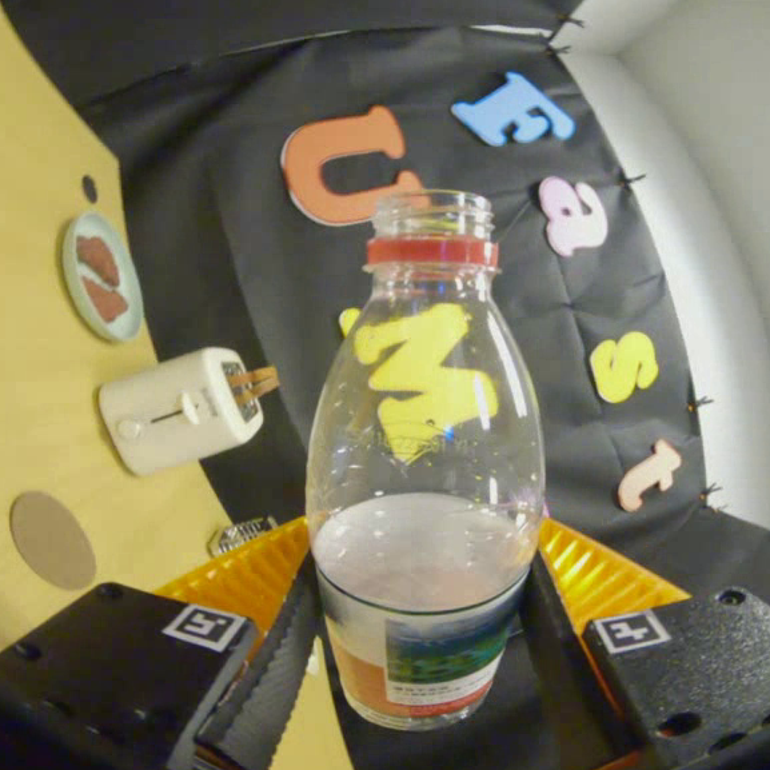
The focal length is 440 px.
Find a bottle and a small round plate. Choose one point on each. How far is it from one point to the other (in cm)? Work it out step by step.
Bottle: at (426, 493), depth: about 8.9 cm
Small round plate: at (87, 226), depth: about 49.1 cm
Offset across the image: about 55.7 cm
Depth offset = 49.1 - 8.9 = 40.2 cm
Distance = sqrt(offset across the image^2 + depth offset^2) = sqrt(55.7^2 + 40.2^2) = 68.7 cm
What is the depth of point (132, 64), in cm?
60.5
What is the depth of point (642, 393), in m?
1.159
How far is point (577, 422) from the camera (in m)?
1.052
